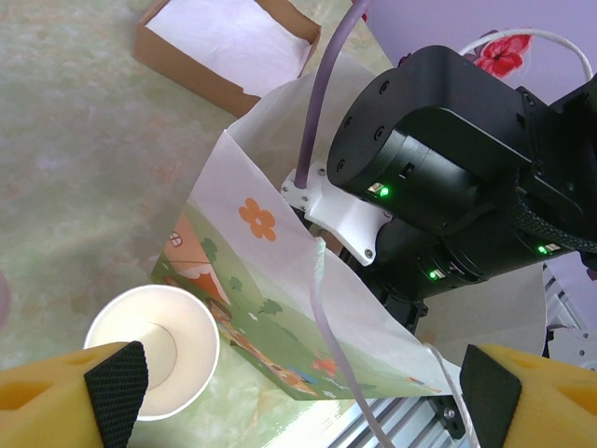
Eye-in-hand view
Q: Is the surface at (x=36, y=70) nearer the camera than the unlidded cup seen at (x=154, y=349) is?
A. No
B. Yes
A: A
